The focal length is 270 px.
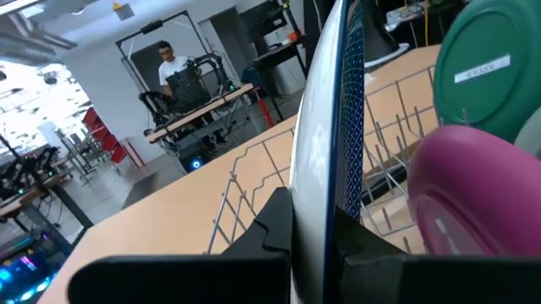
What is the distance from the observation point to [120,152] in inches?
202.73

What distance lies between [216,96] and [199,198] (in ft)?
8.11

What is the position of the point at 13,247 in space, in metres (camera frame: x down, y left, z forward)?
(0.812, 2.281, 2.391)

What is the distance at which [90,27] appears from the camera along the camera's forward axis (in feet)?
15.06

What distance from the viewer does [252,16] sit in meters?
3.14

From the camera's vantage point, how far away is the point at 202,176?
108.3 centimetres

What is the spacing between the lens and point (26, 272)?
2416 millimetres

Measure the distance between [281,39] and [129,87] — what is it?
3185 mm

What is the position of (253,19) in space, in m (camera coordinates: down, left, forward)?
(-1.573, 0.227, 3.148)

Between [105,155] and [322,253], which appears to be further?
[105,155]

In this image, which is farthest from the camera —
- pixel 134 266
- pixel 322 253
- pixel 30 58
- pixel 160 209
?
pixel 30 58

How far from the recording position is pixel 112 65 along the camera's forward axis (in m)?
4.80

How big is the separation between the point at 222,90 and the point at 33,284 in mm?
2629

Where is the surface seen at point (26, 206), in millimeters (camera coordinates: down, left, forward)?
(489, 2333, 2566)

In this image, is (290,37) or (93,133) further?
(93,133)

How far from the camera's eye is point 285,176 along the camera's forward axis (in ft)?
2.46

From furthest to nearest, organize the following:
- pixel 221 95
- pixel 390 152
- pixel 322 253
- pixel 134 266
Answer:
pixel 221 95, pixel 390 152, pixel 322 253, pixel 134 266

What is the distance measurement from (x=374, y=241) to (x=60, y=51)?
19.997 feet

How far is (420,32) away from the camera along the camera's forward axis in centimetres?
202.8

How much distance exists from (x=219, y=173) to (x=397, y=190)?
2.251ft

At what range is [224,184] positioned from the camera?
905 millimetres

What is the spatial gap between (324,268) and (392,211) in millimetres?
445
